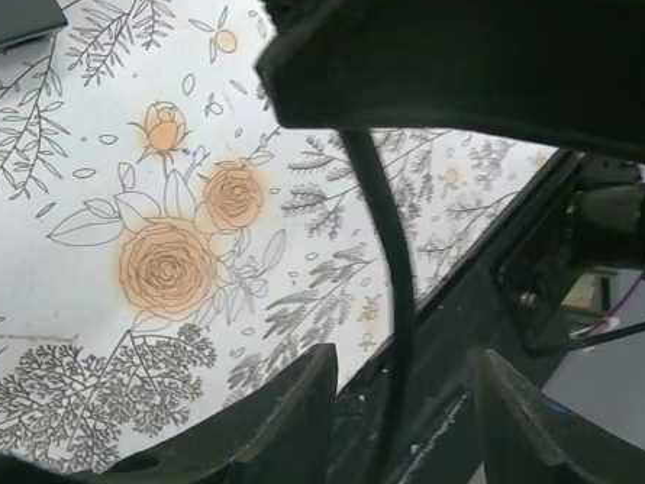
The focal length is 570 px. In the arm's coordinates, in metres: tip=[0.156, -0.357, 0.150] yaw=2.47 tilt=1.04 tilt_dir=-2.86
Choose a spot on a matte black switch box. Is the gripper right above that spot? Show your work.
Matte black switch box: at (6, 5)
Where the gripper would land: (193, 312)
Gap right in the image ≈ -0.066 m
Gap up in the image ≈ 0.099 m
Image right, in the arm's axes = (cos(yaw), sin(yaw)) = (cos(2.47), sin(2.47)) = (-0.783, 0.622)
Image up, in the arm's axes = (-sin(yaw), cos(yaw)) = (-0.622, -0.783)
Move = gap right · image right + gap up · image up = -0.066 · (-0.783, 0.622) + 0.099 · (-0.622, -0.783) = (-0.010, -0.119) m
Goal = tip + move = (0.156, -0.357) + (-0.010, -0.119) = (0.146, -0.476) m
Length of the move = √((-0.010)² + (-0.119)²) = 0.119 m
Lined up (within 0.02 m)? 0.119 ≥ 0.02, so no
